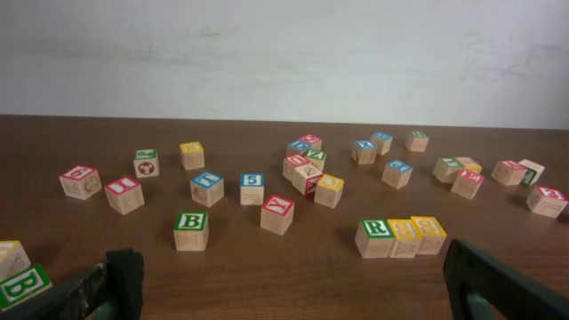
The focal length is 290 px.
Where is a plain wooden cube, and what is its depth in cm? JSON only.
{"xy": [80, 180], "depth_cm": 34.9}
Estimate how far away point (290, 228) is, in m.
0.35
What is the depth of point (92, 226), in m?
0.33
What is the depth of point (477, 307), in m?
0.08
